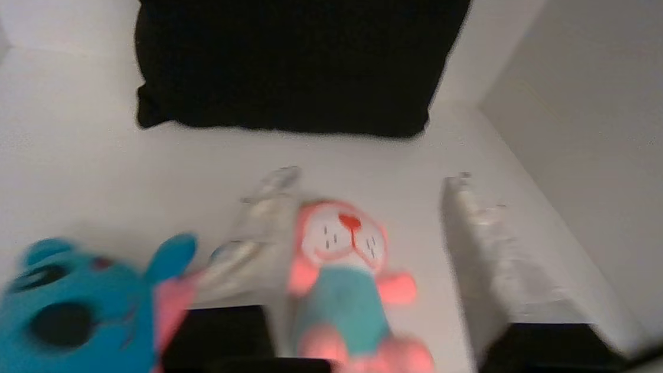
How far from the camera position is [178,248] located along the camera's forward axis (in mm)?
309

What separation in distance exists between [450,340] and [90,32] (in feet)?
2.029

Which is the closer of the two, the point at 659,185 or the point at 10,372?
the point at 10,372

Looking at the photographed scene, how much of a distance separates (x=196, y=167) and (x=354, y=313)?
0.927 ft

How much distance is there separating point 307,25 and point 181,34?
0.157 metres

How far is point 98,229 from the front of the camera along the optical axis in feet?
1.239

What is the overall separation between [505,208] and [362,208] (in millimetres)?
241

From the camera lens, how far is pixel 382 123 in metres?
0.618

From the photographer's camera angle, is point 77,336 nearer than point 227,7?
Yes

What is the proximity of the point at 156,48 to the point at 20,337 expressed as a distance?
14.60 inches

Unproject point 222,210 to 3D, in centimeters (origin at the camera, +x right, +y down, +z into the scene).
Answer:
(-12.4, 2.8, 43.9)

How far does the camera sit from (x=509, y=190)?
63.0 centimetres

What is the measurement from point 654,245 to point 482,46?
419 millimetres

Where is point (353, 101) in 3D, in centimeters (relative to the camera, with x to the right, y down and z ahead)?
(3.3, -12.7, 57.9)

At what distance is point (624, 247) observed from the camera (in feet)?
1.645

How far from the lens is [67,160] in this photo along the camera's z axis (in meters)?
0.429

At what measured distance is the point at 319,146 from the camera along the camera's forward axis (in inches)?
23.09

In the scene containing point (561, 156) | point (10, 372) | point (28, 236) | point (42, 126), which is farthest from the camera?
point (561, 156)

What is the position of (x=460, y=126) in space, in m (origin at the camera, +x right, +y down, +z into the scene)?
(0.252, -0.119, 0.754)

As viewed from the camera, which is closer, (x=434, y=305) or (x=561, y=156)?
(x=434, y=305)

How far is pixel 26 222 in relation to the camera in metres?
0.363

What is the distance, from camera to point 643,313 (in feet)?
1.560

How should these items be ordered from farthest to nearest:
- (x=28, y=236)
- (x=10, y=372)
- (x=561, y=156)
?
(x=561, y=156), (x=28, y=236), (x=10, y=372)
